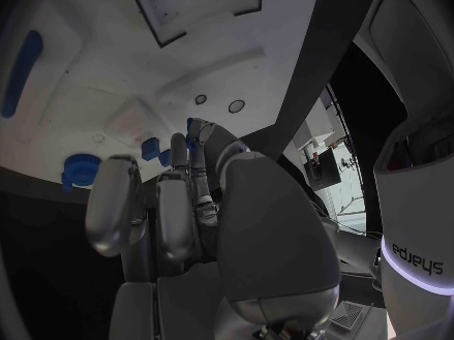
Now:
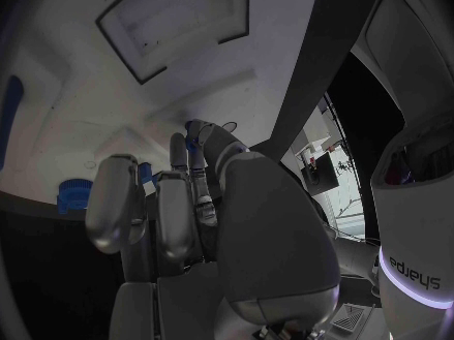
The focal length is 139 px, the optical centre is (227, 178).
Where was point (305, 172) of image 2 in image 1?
[308, 166]
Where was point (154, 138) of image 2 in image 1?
[164, 113]
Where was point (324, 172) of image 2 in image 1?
[326, 167]
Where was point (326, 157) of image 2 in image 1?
[329, 153]
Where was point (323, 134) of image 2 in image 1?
[326, 130]
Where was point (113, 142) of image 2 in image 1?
[124, 113]
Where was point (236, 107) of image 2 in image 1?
[245, 85]
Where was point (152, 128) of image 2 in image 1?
[164, 100]
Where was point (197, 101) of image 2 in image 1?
[209, 74]
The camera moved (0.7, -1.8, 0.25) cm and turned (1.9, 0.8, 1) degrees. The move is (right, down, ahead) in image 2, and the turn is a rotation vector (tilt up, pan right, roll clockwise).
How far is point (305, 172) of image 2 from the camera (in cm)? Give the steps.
In image 1: (308, 166)
Lens distortion: too large to triangulate
Depth: about 168.6 cm
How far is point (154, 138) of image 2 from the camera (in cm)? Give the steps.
In image 1: (164, 113)
Lens distortion: too large to triangulate
Depth: about 13.6 cm
